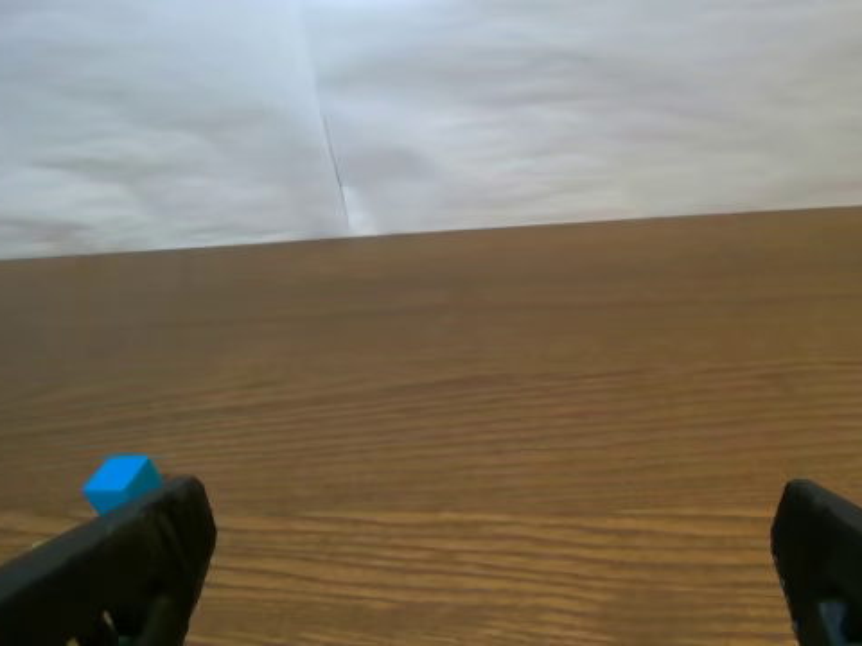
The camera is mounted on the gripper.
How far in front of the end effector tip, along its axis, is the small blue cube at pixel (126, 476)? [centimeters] ~17.7 centimeters.
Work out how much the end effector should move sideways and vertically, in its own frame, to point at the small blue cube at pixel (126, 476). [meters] 0.211 meters to the left, then 0.158 meters down.
